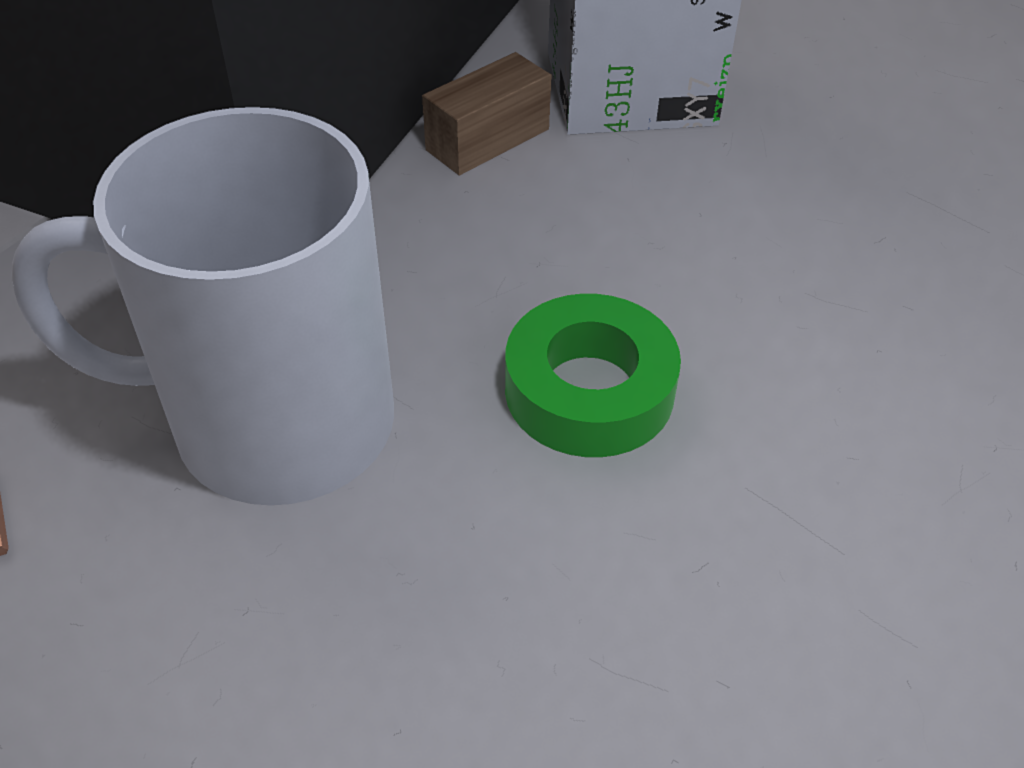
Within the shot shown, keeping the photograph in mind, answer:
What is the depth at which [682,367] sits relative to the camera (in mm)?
400

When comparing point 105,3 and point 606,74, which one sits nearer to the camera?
point 105,3

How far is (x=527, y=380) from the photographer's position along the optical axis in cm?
37.0

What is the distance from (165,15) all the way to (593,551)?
216 millimetres

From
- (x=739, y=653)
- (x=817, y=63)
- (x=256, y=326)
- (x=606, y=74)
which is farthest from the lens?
(x=817, y=63)

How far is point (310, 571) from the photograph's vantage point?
342 millimetres

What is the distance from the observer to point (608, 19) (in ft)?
1.478

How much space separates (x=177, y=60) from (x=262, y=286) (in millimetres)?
111

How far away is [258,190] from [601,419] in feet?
0.439

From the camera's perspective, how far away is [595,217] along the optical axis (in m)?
0.455

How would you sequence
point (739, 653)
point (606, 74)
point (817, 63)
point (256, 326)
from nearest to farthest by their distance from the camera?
point (256, 326), point (739, 653), point (606, 74), point (817, 63)

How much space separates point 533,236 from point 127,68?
16.7 cm

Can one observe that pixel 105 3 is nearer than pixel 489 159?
Yes

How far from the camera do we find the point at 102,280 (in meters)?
0.427

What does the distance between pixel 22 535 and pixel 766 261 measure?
291mm

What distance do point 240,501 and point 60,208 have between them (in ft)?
0.541

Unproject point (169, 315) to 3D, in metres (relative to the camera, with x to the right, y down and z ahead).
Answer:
(-0.093, -0.019, 0.295)

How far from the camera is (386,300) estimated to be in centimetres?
42.2

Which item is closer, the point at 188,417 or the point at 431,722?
the point at 431,722

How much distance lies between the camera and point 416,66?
0.475 meters

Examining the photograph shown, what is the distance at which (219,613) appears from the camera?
33.2 centimetres

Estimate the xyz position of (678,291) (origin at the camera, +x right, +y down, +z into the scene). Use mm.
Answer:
(65, -36, 426)

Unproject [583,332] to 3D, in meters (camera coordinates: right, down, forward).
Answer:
(0.026, -0.019, 0.392)
